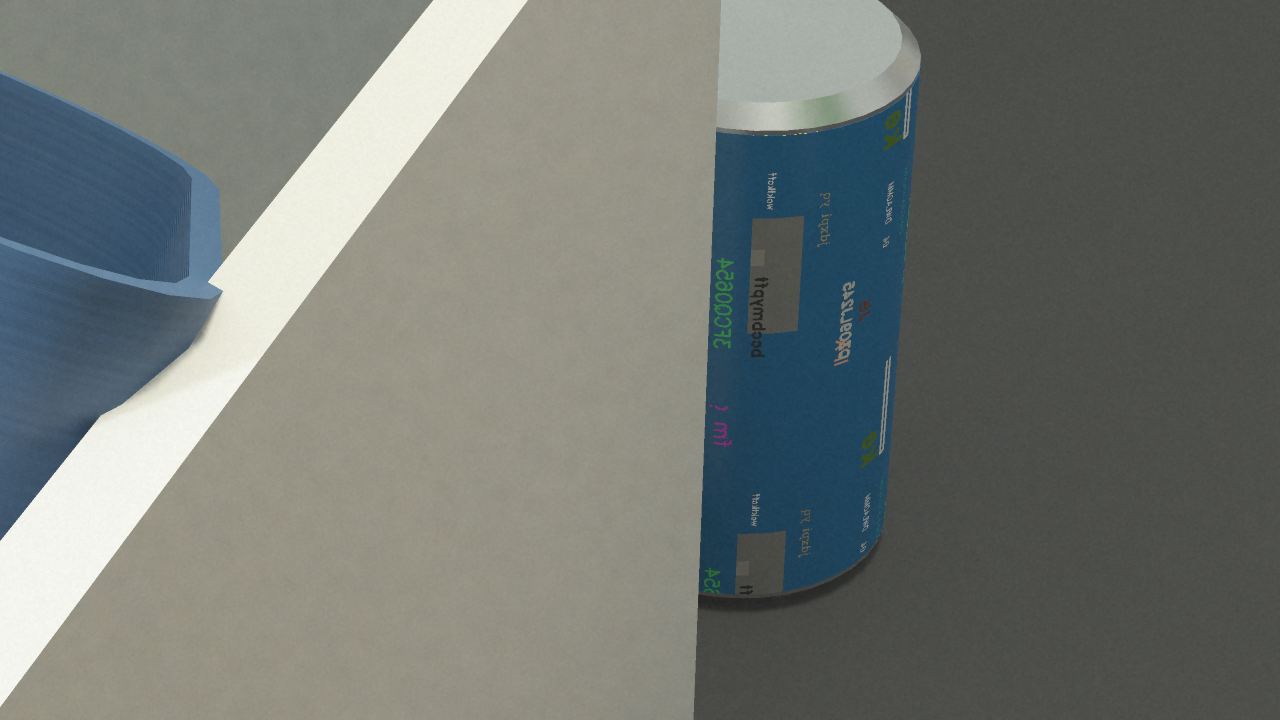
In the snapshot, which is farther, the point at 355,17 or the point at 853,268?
the point at 853,268

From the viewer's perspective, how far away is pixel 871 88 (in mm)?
619

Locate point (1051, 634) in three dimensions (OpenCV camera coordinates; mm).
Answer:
(87, 58, 673)

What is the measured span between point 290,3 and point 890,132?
13.2 cm

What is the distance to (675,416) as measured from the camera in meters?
0.567

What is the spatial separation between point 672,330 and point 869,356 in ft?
0.359

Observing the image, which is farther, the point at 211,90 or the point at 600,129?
the point at 211,90

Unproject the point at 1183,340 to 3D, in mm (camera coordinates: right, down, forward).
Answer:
(131, -5, 768)

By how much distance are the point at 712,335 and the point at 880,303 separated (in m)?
0.037

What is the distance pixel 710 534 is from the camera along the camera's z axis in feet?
2.184

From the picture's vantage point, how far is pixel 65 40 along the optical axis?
22.58 inches

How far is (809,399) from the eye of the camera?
64.9 cm

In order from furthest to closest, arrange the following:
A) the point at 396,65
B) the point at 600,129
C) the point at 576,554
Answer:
the point at 576,554, the point at 600,129, the point at 396,65

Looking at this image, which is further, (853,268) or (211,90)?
(853,268)

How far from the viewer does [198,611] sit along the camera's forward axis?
0.356 m

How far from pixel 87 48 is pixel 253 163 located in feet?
0.119

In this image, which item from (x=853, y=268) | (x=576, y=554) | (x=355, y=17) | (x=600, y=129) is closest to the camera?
(x=600, y=129)

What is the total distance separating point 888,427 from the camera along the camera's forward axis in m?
0.677

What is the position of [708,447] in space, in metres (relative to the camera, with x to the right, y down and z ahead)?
(0.014, 0.018, 0.653)

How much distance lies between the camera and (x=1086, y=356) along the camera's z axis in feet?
2.497

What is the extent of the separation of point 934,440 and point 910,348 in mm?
38

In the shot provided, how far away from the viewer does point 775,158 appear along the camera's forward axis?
614 mm

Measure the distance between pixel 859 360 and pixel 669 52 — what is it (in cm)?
15.1
